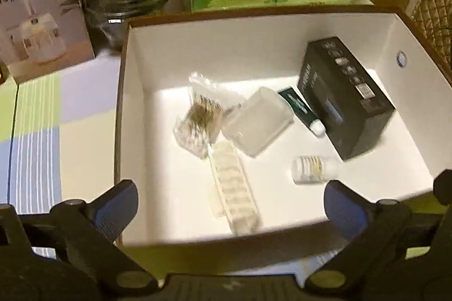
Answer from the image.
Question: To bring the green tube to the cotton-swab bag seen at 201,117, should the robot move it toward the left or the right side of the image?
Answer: Left

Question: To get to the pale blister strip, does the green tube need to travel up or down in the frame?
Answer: Down

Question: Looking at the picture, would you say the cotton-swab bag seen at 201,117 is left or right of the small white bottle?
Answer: Left

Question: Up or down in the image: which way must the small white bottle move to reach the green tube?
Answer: Up

